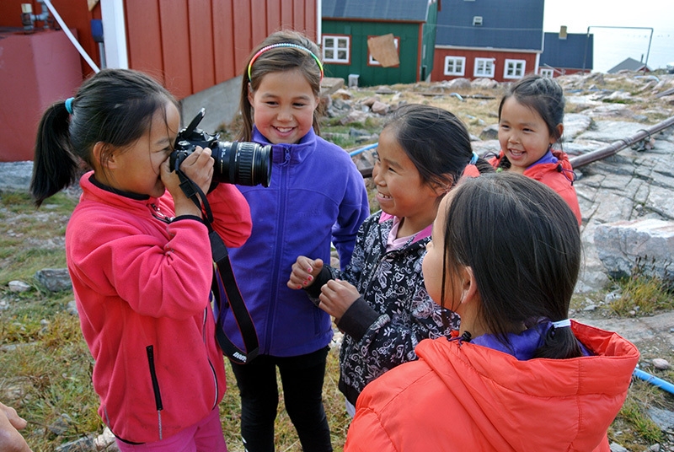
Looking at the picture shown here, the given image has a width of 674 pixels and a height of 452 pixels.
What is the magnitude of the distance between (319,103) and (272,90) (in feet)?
1.23

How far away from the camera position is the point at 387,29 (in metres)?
21.9

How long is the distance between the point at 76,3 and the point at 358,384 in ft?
16.4

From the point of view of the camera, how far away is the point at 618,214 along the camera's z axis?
17.4 ft

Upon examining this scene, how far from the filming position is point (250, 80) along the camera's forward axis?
213 cm

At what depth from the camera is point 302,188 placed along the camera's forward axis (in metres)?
2.03

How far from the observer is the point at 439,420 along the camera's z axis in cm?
105

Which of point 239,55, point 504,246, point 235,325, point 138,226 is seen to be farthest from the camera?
point 239,55

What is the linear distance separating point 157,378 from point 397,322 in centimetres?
74

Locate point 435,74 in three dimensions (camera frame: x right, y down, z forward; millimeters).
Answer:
(4986, -7617, 27328)

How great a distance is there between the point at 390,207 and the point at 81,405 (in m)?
1.81

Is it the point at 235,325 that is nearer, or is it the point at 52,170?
the point at 52,170

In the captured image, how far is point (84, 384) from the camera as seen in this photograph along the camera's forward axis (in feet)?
8.77

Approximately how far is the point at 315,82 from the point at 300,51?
4.9 inches

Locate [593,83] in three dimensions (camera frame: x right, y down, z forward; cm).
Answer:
(828, -461, 1752)

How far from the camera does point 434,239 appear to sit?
1.26m

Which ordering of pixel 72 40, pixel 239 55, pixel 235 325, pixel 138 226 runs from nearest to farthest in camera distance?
pixel 138 226
pixel 235 325
pixel 72 40
pixel 239 55

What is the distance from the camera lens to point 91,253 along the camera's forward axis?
1438 mm

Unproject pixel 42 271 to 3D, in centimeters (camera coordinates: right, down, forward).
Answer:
(-196, 30, 361)

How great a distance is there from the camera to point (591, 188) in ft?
19.8

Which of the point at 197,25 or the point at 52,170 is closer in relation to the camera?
the point at 52,170

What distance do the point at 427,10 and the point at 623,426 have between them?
841 inches

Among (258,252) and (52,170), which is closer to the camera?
(52,170)
